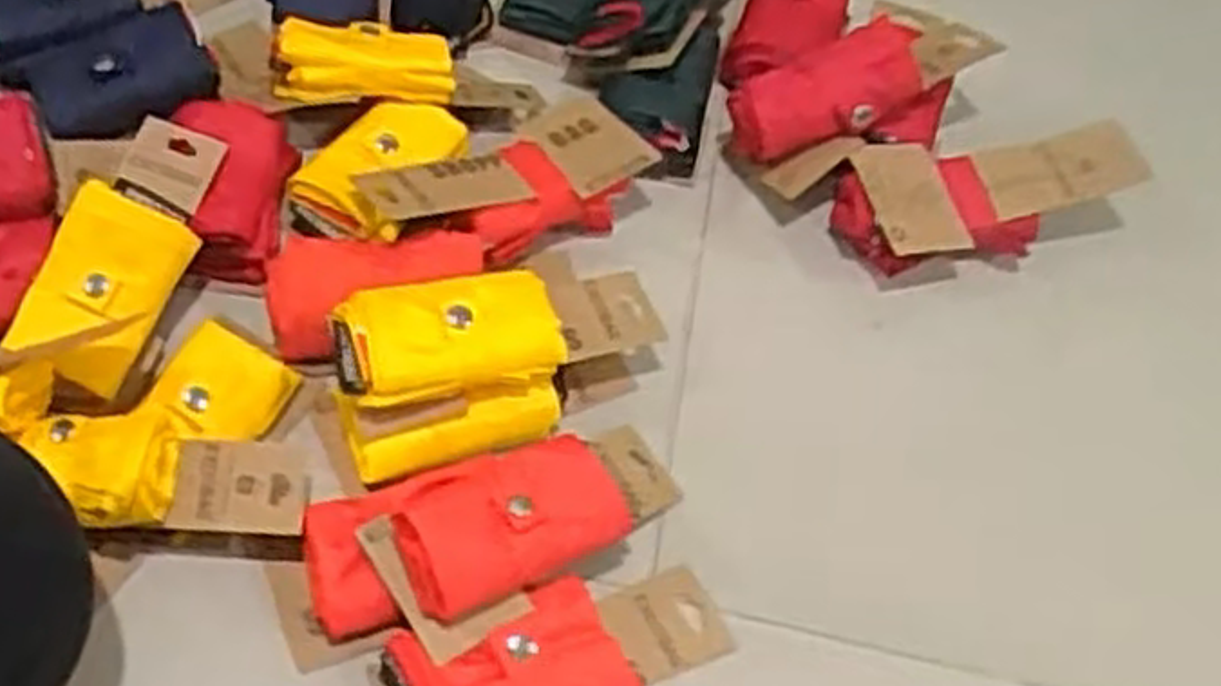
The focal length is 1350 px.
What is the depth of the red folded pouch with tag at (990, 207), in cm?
74.2
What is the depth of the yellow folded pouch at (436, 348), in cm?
63.6
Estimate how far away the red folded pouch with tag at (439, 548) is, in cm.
61.3
